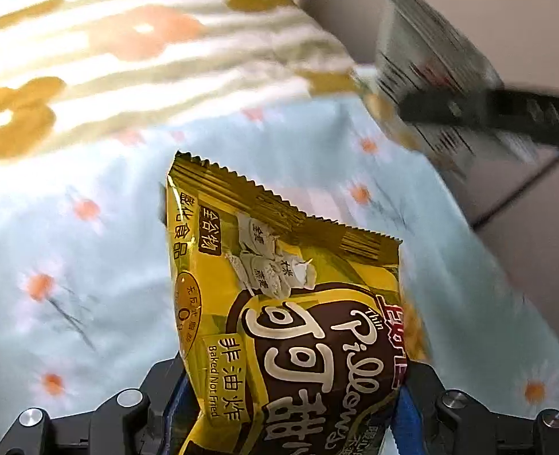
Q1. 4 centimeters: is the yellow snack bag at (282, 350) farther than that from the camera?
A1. Yes

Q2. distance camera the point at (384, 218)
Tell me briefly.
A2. Depth: 31.2 centimeters.

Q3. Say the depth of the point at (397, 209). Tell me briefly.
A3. Roughly 32.2 centimeters.

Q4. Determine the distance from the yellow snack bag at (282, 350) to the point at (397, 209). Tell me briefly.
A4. It's about 27.2 centimeters.

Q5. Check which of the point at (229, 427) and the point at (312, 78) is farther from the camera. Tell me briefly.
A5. The point at (312, 78), it's more distant.

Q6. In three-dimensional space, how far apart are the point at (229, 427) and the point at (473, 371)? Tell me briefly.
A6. 24.6 centimeters

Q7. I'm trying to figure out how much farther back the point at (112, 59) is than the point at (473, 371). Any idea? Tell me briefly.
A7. 40.5 centimeters farther.

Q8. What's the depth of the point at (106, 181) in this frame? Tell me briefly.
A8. Depth: 27.6 centimeters.

